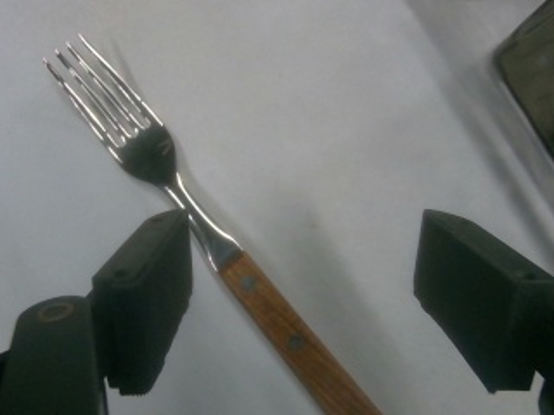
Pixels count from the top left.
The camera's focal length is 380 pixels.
Query: So how far away from us is the spot at pixel (508, 144) in this picture? Round it.
Result: Approx. 16 cm.
Query: Is it the spot at pixel (127, 274) or the spot at pixel (220, 287) that's farther from the camera?
Result: The spot at pixel (220, 287).
Query: Estimate the camera's range to the spot at pixel (23, 230). Round it.
Result: Approx. 15 cm.
Query: Give an estimate of the distance between the spot at pixel (23, 230) and the spot at pixel (127, 274). Round it.
Result: Approx. 11 cm.
Query: Please tell me the depth of the spot at pixel (450, 101) as seen from the camera. Round it.
Result: Approx. 16 cm.
Query: Find the depth of the spot at pixel (378, 256). Round it.
Result: Approx. 15 cm.
